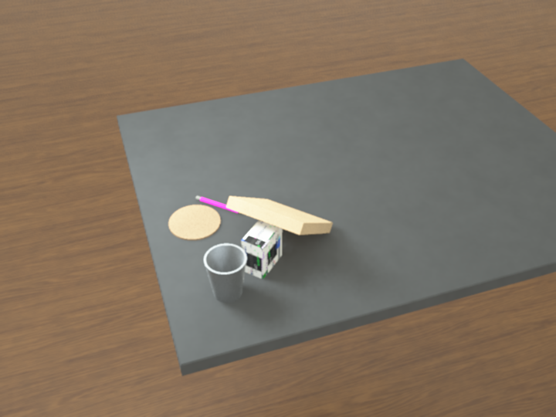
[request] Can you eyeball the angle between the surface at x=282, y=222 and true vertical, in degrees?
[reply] 38 deg
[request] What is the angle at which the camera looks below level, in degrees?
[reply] 40 deg
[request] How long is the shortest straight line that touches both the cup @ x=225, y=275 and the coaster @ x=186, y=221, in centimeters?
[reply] 12 cm
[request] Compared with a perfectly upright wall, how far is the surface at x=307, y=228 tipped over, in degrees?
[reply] 0 deg
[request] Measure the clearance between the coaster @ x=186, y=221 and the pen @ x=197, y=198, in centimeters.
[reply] 1 cm
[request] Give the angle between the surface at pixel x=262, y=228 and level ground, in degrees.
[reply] 0 deg
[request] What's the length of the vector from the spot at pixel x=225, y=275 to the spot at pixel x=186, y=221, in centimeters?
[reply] 24 cm
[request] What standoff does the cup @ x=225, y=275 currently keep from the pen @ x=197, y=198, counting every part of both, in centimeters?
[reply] 17 cm
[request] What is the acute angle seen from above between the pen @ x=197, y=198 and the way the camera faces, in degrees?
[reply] 64 deg
